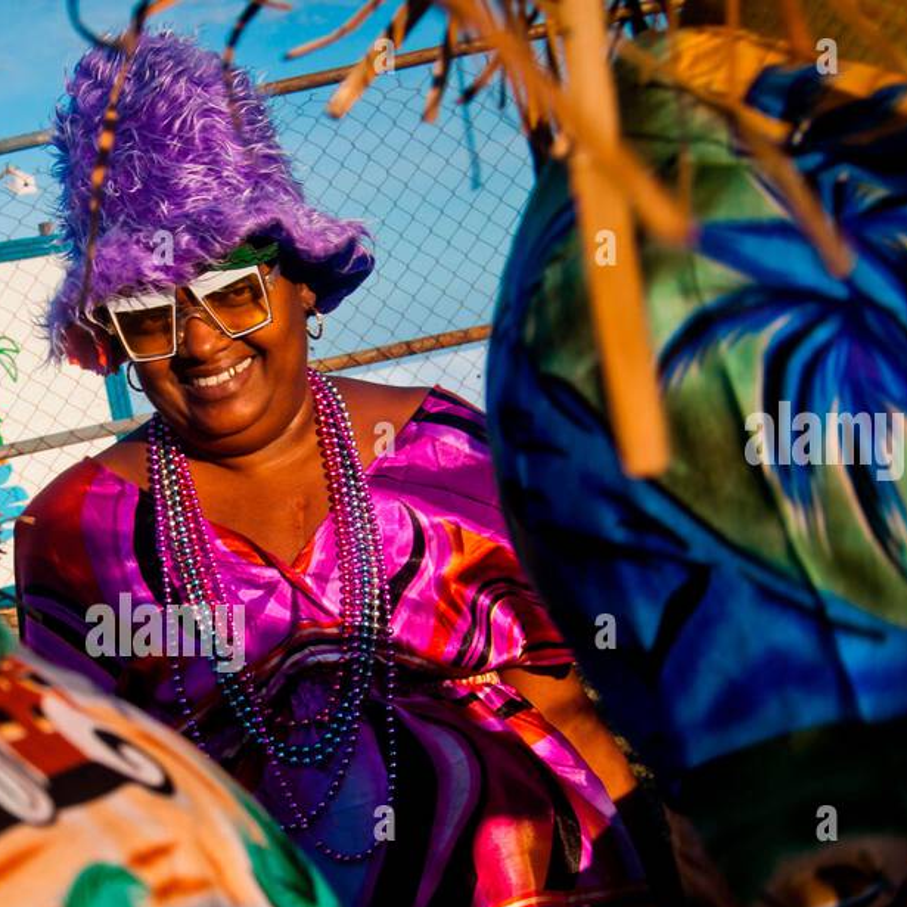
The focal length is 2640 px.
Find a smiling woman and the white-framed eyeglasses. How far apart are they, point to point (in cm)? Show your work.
Smiling woman: pixel (342, 620), depth ≈ 218.6 cm
White-framed eyeglasses: pixel (205, 295), depth ≈ 229.6 cm
Difference in the image plane ≈ 30.7 cm
Depth difference = 229.6 − 218.6 = 11.0 cm
Straight-line distance = √(difference in the image plane² + depth difference²) = √(30.7² + 11.0²) = 32.6 cm
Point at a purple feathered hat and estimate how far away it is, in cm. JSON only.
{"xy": [182, 185], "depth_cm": 226.5}
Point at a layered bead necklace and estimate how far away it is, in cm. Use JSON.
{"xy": [354, 615], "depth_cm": 218.2}
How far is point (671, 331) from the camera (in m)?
1.236
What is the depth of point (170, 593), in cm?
224.1
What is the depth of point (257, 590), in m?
2.221
